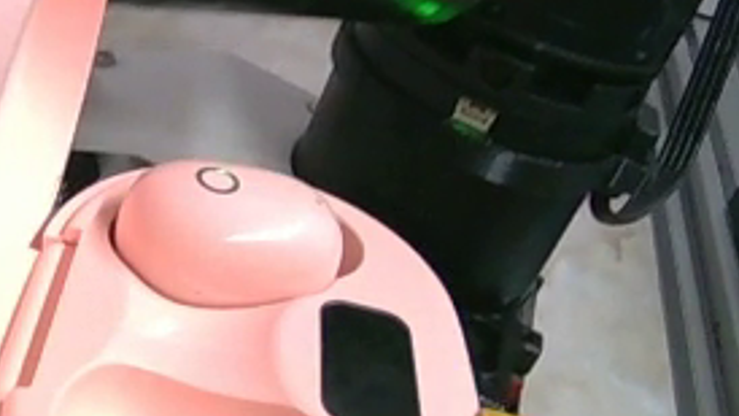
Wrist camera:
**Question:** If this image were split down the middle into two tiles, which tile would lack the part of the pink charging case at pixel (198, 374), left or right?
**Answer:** right

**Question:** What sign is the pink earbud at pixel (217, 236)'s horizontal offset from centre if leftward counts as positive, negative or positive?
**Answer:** positive

